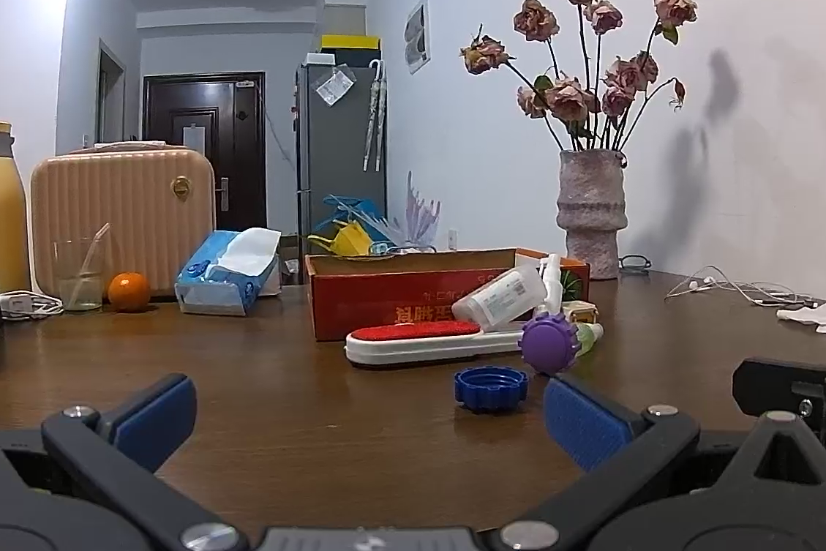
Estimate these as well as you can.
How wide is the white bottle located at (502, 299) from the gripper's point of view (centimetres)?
5 cm
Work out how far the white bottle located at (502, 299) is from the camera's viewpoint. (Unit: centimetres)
53 cm
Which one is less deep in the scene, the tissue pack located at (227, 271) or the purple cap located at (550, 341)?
the purple cap
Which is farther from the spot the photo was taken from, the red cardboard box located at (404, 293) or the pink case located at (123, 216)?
the pink case
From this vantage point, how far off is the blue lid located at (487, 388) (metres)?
0.36 m
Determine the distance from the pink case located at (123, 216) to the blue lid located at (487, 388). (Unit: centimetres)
64 cm
